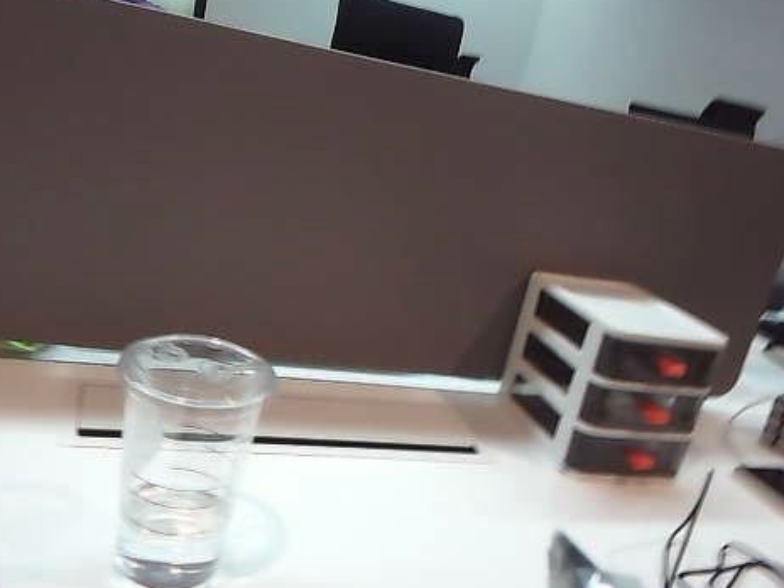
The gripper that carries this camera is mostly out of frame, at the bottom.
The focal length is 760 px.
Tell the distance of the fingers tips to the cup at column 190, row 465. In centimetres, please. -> 36.7 centimeters
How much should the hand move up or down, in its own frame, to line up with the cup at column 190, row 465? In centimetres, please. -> 24.0 centimeters down
